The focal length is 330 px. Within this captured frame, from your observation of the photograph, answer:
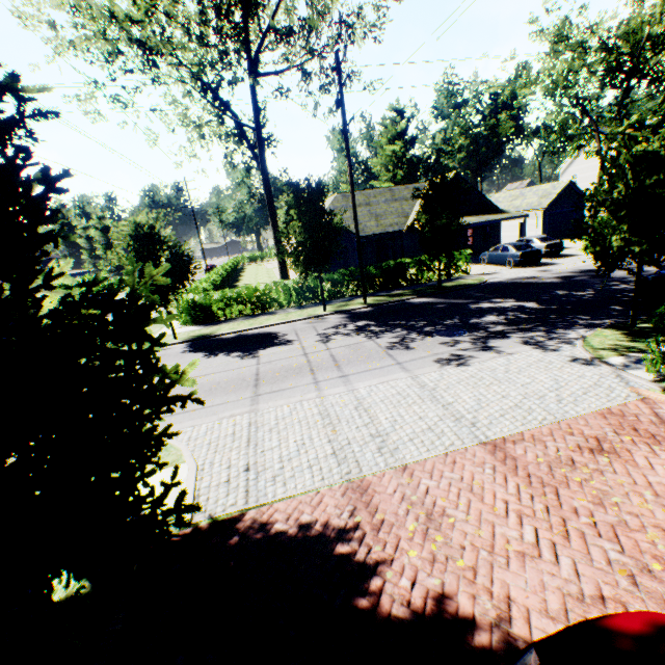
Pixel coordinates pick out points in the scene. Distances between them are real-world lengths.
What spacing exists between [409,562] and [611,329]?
10600 millimetres

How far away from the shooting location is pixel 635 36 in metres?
18.9

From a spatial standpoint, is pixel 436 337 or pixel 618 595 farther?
pixel 436 337

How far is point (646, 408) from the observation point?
6664 mm

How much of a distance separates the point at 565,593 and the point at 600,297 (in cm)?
1468

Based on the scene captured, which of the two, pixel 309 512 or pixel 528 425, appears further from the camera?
pixel 528 425

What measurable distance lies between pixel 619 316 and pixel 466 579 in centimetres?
1239

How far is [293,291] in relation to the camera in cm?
2144

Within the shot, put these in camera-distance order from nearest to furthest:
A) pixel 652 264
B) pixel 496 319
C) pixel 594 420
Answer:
pixel 594 420, pixel 652 264, pixel 496 319

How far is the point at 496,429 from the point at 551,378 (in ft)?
8.90

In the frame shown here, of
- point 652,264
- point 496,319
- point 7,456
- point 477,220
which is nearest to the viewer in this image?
point 7,456

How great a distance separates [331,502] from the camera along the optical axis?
552 cm

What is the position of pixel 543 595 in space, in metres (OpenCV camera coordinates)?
(2.19, 2.73, 3.45)

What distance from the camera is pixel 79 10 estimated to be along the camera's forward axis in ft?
57.3

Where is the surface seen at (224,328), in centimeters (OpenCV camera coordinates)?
(-583, -20, 1802)

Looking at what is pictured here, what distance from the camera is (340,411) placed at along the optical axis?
8.21m

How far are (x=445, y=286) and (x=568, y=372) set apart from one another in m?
12.6

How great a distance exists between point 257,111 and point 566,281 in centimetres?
1964

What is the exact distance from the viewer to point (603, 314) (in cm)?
1230

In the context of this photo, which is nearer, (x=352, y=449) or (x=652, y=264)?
(x=352, y=449)

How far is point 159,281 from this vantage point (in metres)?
3.97

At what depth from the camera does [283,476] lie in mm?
6359

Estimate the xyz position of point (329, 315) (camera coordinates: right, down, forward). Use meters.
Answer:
(-0.14, -0.93, 18.06)
